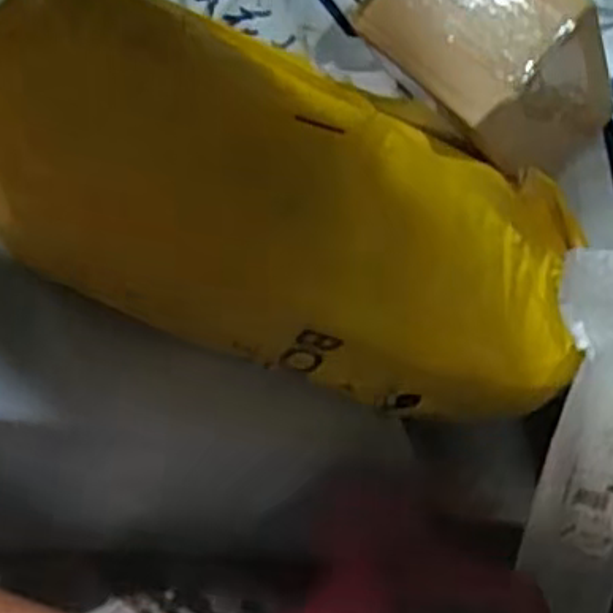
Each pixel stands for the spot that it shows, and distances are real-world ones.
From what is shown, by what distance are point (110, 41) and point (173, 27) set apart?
3.6 centimetres

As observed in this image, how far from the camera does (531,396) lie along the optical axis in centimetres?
61.4

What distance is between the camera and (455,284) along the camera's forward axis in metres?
0.572

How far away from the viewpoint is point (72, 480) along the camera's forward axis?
1.804 feet

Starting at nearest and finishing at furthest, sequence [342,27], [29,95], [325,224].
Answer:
[29,95] → [325,224] → [342,27]

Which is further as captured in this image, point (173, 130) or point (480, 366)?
point (480, 366)

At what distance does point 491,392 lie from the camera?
60.8 centimetres

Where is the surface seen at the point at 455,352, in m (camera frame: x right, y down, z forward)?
(0.090, 0.028, 0.579)

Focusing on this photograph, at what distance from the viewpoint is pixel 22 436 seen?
20.31 inches

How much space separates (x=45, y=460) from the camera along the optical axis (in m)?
0.532

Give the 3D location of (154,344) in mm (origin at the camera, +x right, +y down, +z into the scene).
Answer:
(-95, 24, 603)

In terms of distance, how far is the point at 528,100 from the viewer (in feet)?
2.018

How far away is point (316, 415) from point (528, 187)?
0.642 ft

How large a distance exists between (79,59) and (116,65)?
1.9 centimetres

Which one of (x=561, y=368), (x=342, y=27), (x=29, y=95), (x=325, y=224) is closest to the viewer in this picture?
(x=29, y=95)

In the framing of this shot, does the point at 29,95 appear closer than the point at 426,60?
Yes

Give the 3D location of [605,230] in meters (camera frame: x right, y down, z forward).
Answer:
(0.206, -0.052, 0.659)

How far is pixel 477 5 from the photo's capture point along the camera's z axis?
0.543 meters

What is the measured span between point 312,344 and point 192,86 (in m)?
0.164

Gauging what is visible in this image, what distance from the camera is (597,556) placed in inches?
25.77

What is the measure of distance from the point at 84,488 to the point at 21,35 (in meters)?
0.250

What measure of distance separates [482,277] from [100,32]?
257 millimetres

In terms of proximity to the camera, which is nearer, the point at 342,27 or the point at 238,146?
the point at 238,146
